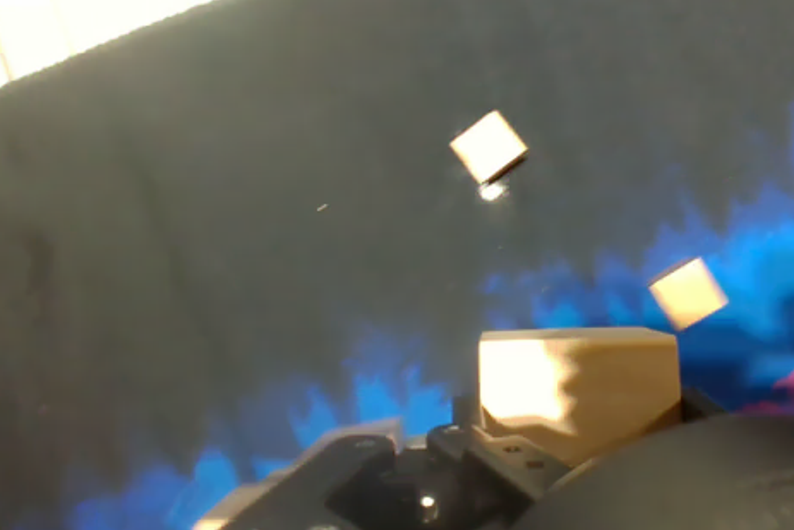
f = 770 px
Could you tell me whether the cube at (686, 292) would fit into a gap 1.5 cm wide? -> no
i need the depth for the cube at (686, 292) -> Close to 43.6 cm.
